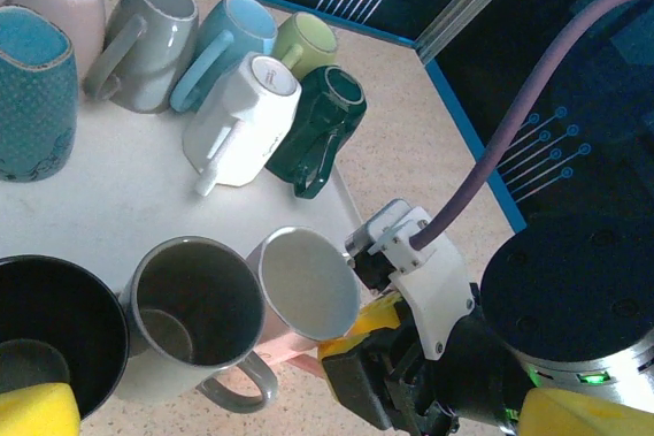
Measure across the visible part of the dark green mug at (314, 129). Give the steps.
Real size: about 12.6 cm
Edge pixels: (285, 181), (346, 73)
Size in the image = sqrt((346 - 285)^2 + (181 - 73)^2) = 124 px
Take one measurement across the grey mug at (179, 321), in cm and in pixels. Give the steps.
Real size: about 7.6 cm
Edge pixels: (127, 318), (263, 328)
Size in the image = sqrt((263 - 127)^2 + (328 - 318)^2) = 136 px
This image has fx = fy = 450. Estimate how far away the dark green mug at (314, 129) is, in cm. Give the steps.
Depth = focal length * real size / size in the image = 450 * 12.6 / 124 = 45.7 cm
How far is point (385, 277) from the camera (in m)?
0.24
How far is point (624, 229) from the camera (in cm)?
14.6
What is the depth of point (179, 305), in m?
0.34
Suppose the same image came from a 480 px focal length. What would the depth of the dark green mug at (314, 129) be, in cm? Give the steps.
Depth = focal length * real size / size in the image = 480 * 12.6 / 124 = 48.8 cm
